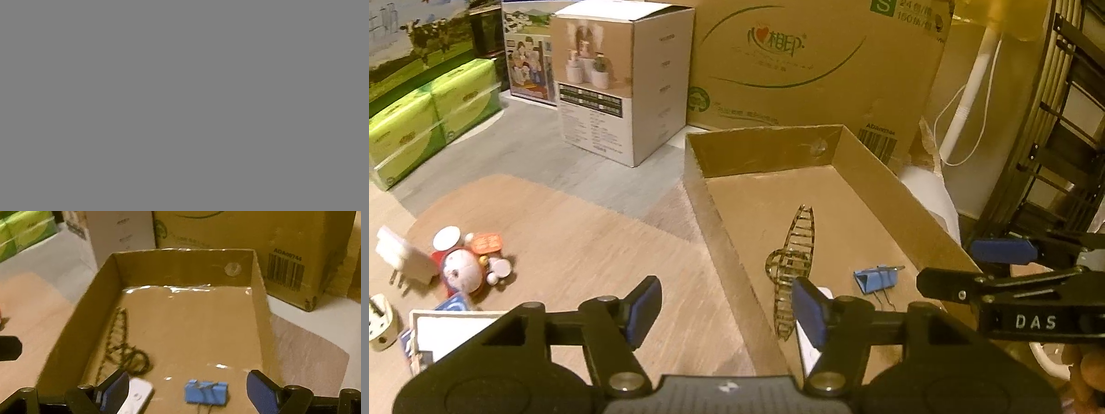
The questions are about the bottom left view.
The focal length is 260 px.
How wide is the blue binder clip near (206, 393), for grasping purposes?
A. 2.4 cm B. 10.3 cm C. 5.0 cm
A
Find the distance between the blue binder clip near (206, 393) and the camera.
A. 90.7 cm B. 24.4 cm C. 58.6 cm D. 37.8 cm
B
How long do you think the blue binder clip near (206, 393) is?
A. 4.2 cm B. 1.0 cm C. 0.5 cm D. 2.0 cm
A
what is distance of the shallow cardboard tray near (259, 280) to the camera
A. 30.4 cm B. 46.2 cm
A
